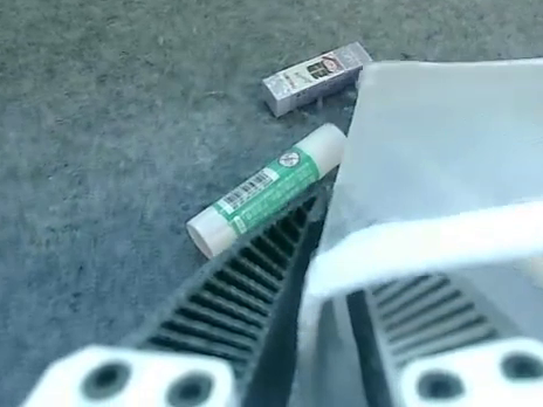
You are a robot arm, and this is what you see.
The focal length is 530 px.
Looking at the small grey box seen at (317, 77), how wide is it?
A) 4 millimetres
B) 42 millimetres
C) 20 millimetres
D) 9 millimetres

C

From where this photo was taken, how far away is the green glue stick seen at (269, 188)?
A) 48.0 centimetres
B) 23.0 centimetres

B

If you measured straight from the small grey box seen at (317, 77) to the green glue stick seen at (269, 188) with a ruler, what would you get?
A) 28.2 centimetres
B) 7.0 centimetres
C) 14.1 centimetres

B

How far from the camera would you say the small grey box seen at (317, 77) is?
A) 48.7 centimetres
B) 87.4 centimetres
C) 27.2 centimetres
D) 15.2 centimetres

C

